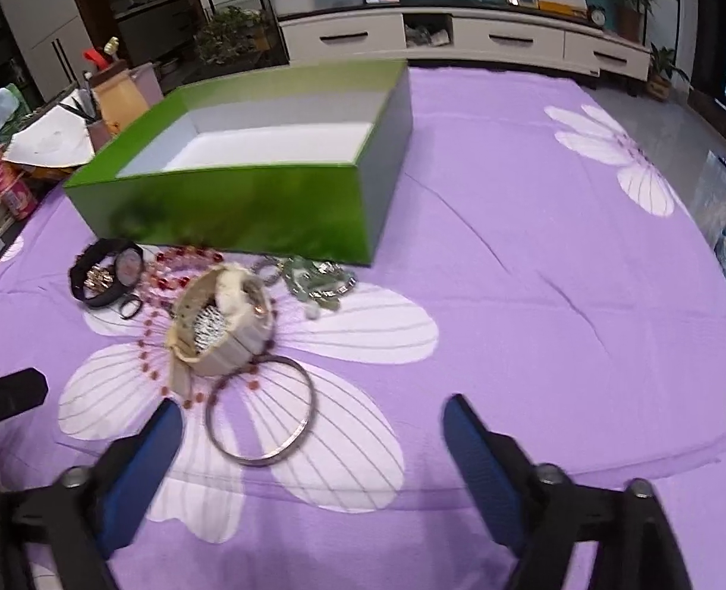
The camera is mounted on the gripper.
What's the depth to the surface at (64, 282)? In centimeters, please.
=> approximately 26.1 centimeters
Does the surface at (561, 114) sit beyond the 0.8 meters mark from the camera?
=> no
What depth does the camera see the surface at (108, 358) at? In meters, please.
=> approximately 0.203 meters
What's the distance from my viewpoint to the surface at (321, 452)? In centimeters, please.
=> approximately 16.1 centimeters
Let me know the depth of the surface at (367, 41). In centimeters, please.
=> approximately 149.7 centimeters
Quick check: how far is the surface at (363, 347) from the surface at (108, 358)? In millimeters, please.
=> approximately 174 millimeters
